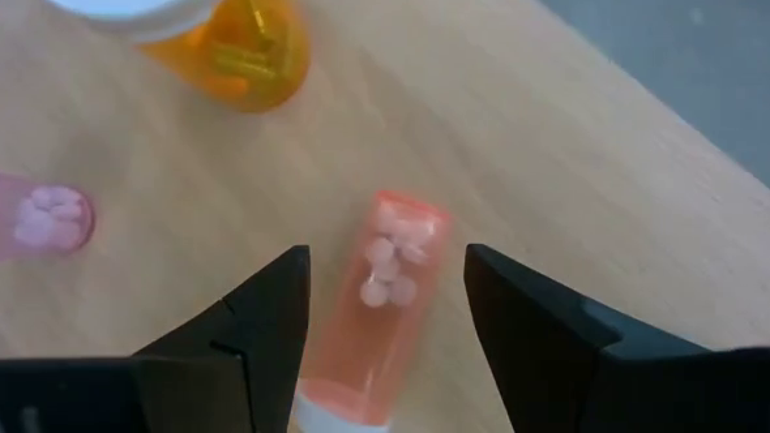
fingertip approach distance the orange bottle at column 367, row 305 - 1.1 cm
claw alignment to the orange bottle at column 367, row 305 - left 0.8 cm, down 2.0 cm
